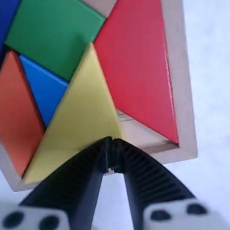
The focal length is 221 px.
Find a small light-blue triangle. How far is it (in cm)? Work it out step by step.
Pixel: (44, 88)
Edge pixels: (32, 91), (62, 79)
Apparent size = sqrt((62 - 32)**2 + (91 - 79)**2) = 32 px
Real size ~ 1.7 cm
Depth = focal length * real size / apparent size = 221 * 1.7 / 32 = 11.7 cm
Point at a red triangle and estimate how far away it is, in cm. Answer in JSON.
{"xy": [137, 63], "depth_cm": 10.7}
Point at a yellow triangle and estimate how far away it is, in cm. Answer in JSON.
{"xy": [83, 122], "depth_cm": 11.9}
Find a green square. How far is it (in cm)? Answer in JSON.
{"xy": [54, 34], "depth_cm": 10.0}
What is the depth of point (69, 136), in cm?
12.3
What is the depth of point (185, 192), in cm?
8.6
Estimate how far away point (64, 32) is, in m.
0.100
